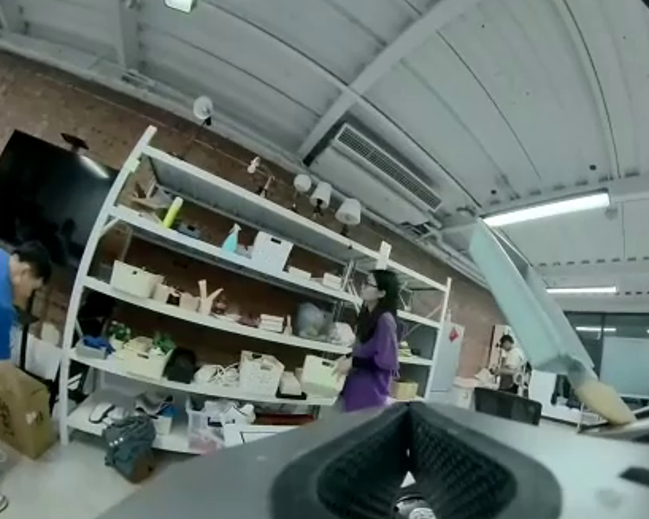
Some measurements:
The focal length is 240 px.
Out of the surface at x=462, y=296 and the surface at x=362, y=176, which is closer in? the surface at x=362, y=176
Out of the surface at x=565, y=124 and the surface at x=449, y=192, which is closer in? the surface at x=565, y=124
At what distance from the camera does the surface at x=265, y=157 appear? approximately 8.0 feet
Length of the straight line joining the surface at x=362, y=176 and the surface at x=462, y=296? approximately 8.7 feet
Tell me if the surface at x=365, y=169 is nearer to the camera than 3 feet. no
